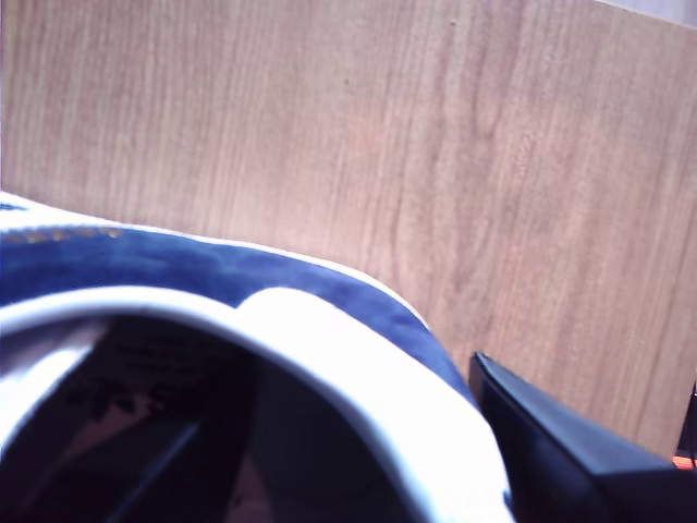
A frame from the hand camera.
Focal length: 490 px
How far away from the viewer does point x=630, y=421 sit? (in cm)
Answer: Approximately 17.2 cm.
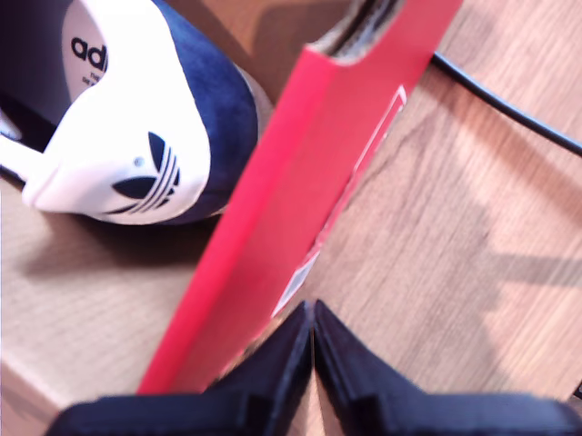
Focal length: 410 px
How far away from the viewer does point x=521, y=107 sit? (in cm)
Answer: Approximately 15.5 cm.
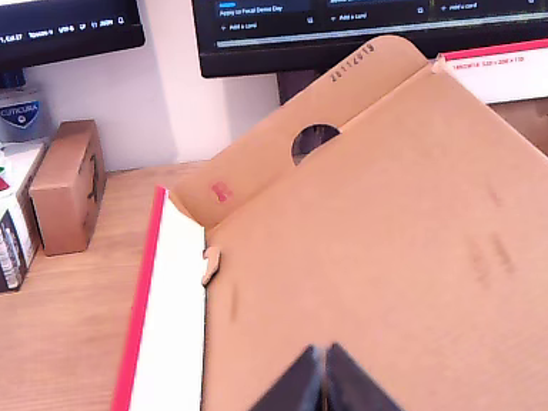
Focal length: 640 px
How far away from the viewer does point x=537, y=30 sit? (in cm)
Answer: Approximately 47.0 cm.
